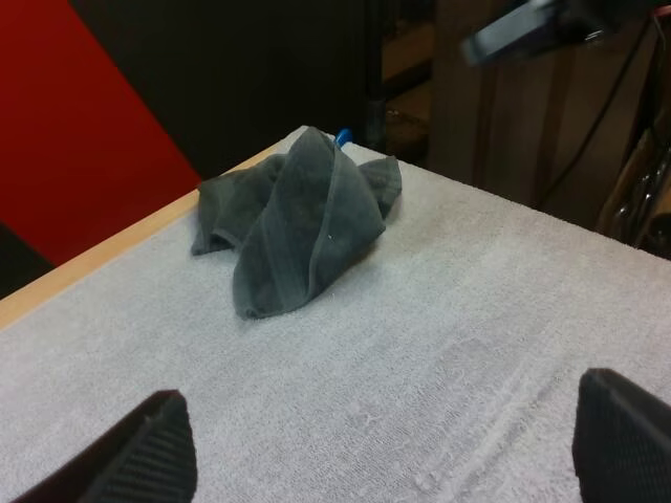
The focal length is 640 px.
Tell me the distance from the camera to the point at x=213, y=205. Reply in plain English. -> The camera sees the point at x=213, y=205 at a depth of 64.4 centimeters.
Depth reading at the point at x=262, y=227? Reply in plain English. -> The point at x=262, y=227 has a depth from the camera of 60.6 centimeters.
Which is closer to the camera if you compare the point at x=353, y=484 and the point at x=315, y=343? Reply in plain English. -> When the point at x=353, y=484 and the point at x=315, y=343 are compared by distance to the camera, the closer is the point at x=353, y=484.
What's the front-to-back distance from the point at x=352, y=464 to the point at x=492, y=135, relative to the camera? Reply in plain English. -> Along the optical axis, the point at x=492, y=135 is offset behind the point at x=352, y=464 by 58.5 centimeters.
